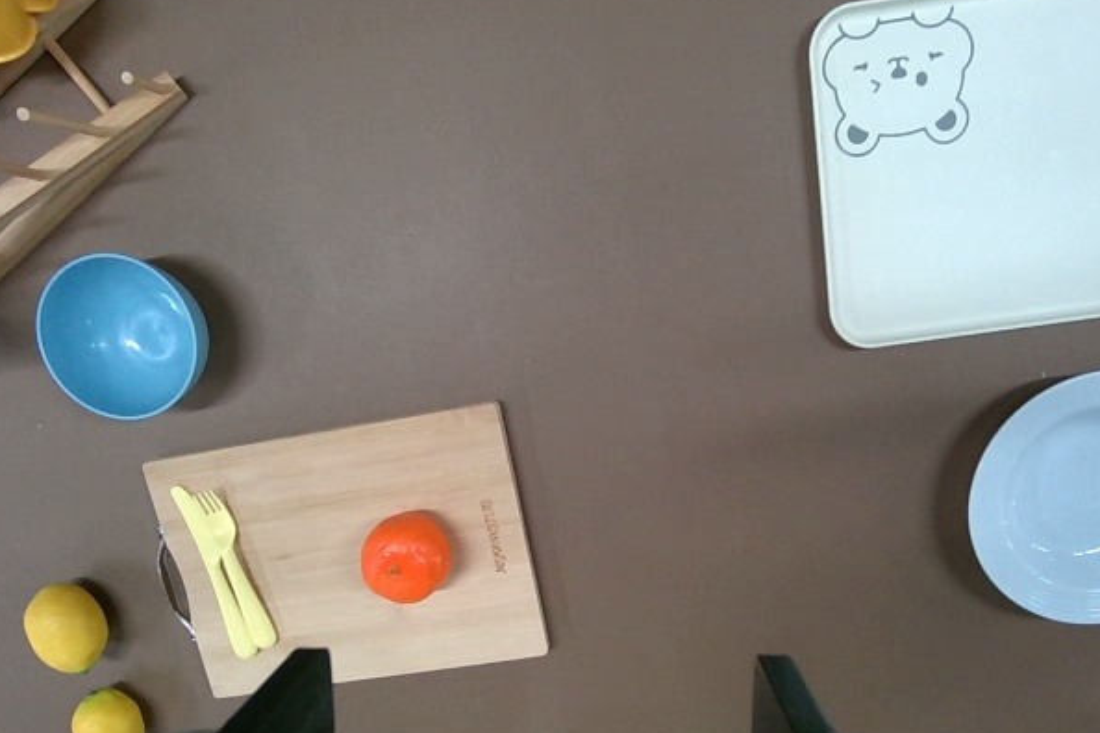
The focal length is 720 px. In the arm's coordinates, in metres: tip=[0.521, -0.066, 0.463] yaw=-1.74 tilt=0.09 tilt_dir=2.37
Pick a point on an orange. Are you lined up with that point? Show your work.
Orange: at (408, 546)
Where the gripper would land: (604, 409)
Gap right in the picture ≈ -0.161 m
Gap up in the picture ≈ -0.103 m
Picture right, in the arm's axes = (cos(yaw), sin(yaw)) = (cos(-1.74), sin(-1.74)) = (-0.168, -0.986)
Picture up, in the arm's axes = (-sin(yaw), cos(yaw)) = (0.986, -0.168)
Move = gap right × picture right + gap up × picture up = -0.161 × (-0.168, -0.986) + (-0.103) × (0.986, -0.168) = (-0.075, 0.176) m
Target = tip + move = (0.521, -0.066) + (-0.075, 0.176) = (0.446, 0.110) m
Distance to move = √((-0.075)² + 0.176²) = 0.191 m
Lined up (within 0.02 m)? 0.191 ≥ 0.02, so no
